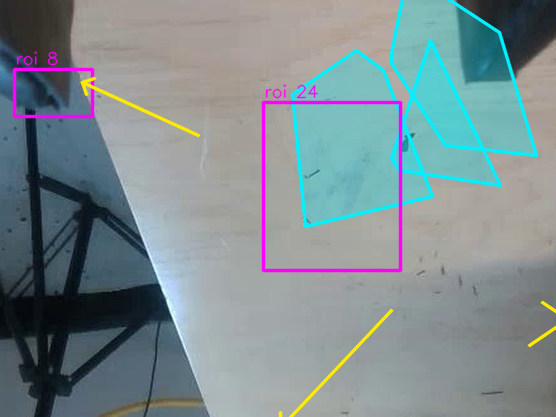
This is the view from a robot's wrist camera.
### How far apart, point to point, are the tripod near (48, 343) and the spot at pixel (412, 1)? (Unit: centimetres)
104.2

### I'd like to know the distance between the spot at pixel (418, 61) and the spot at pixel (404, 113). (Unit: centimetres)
3.2

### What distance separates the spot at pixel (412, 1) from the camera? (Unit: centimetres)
36.5

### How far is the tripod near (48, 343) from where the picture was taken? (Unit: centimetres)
125.8

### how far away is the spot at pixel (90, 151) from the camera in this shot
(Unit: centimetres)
142.1

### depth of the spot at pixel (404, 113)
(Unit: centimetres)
41.0

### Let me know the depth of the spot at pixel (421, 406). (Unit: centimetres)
60.9

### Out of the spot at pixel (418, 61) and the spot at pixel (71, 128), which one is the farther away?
spot at pixel (71, 128)

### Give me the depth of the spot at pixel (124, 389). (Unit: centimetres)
141.5

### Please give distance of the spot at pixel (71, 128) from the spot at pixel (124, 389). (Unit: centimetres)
48.5

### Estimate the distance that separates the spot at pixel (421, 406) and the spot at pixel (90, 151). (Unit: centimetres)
96.8

